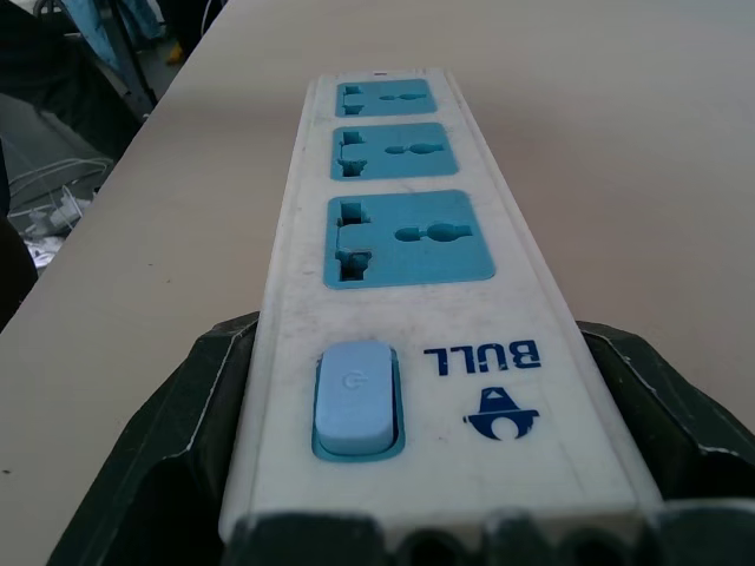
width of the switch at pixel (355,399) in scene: 1cm
